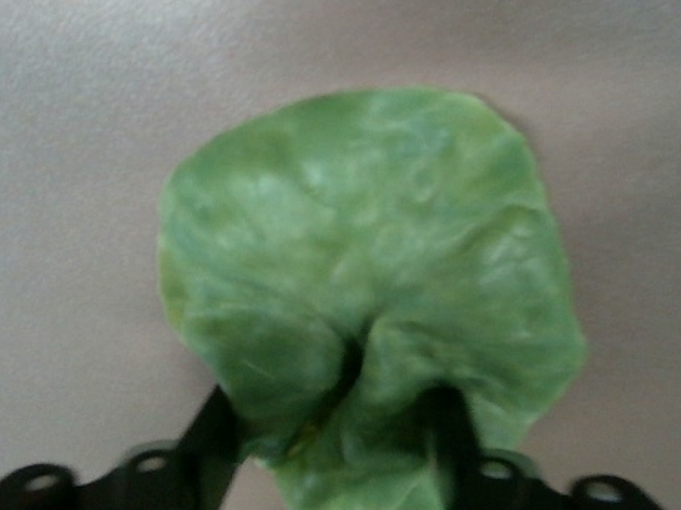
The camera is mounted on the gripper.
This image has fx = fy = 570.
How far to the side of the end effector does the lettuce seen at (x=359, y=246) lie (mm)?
8 millimetres to the right

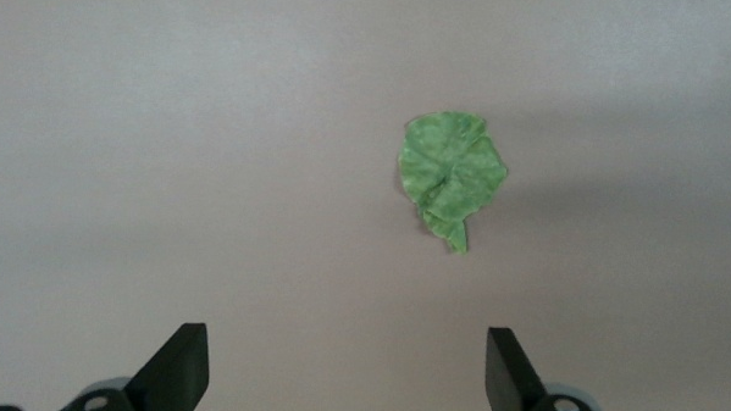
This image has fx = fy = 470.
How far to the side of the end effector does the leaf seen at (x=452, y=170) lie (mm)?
86 millimetres to the right

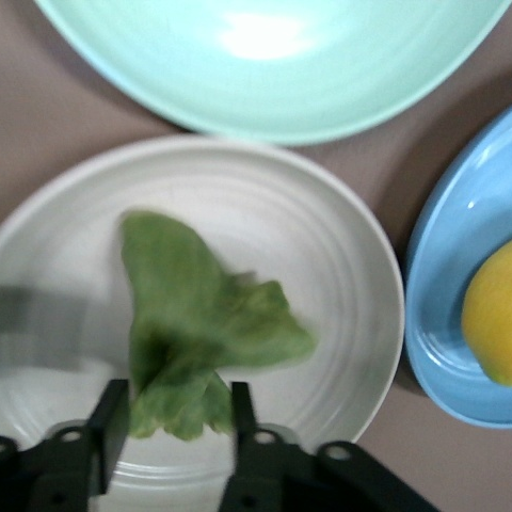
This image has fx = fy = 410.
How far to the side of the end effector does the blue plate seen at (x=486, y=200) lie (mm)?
150 millimetres to the right

